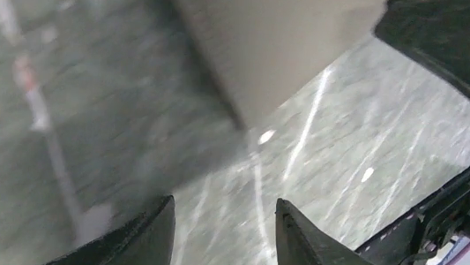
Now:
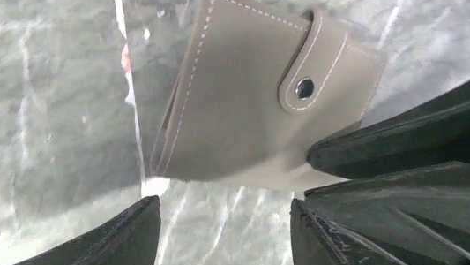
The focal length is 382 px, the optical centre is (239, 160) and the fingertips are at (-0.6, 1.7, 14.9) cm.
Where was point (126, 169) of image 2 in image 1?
[50, 211]
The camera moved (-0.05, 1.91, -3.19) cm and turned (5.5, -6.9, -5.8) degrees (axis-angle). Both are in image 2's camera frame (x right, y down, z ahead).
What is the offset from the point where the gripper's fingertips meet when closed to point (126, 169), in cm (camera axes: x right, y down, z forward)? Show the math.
Same point in image 1: (50, 211)
Lens distortion: small
With the camera's turn undone = (50, 211) rotated by (-5.5, 6.9, 5.8) degrees = (96, 229)
Parallax in y = 229 - 169 = 60 px
Pixels from centre = 229 - 160 = 69 px
Depth = (focal length * move down - pixels from centre * move ahead) / parallax = (382 * 1.91 - 69 * (-3.19)) / 60 = (729.62 - (-220.11)) / 60 = 949.73 / 60 = 15.8 cm
Right of the camera = (x - centre x) * depth / focal length = (126 - 239) * 15.8 / 382 = -4.7 cm
Down from the camera = (y - centre y) * depth / focal length = (169 - 160) * 15.8 / 382 = 0.4 cm
From the fingertips = (right, down, depth) - fingertips = (-4.7, 0.4, 15.8) - (-0.6, 1.7, 14.9) = (-4.1, -1.3, 0.9) cm
Between the fingers? no
